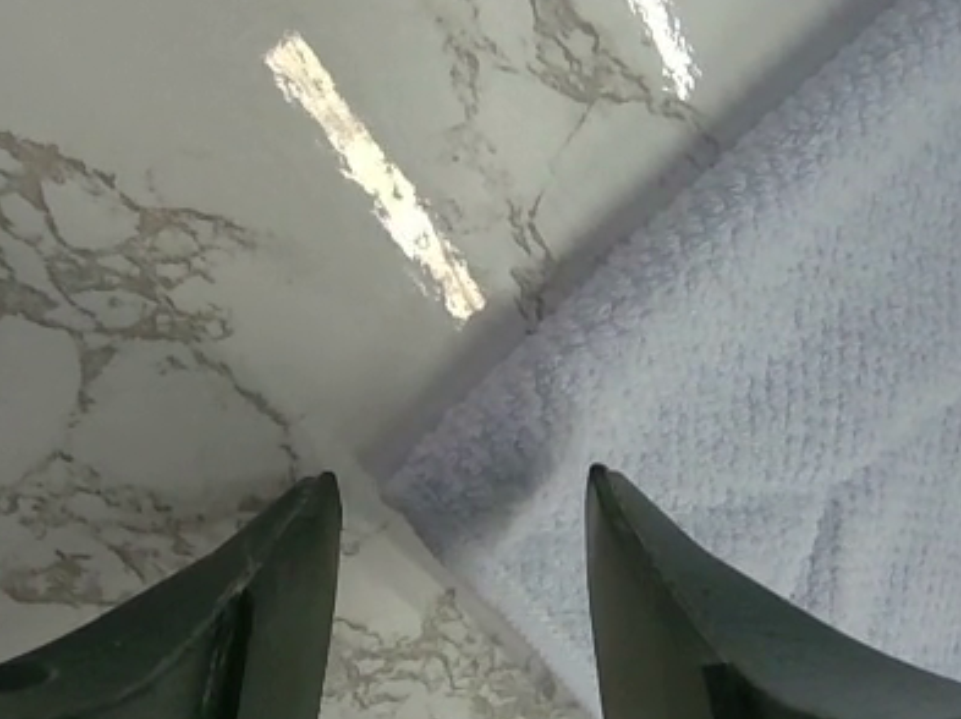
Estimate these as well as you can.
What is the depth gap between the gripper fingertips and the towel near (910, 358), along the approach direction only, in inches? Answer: About 2.0 inches.
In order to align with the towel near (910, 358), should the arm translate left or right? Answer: For the towel near (910, 358), it's right.
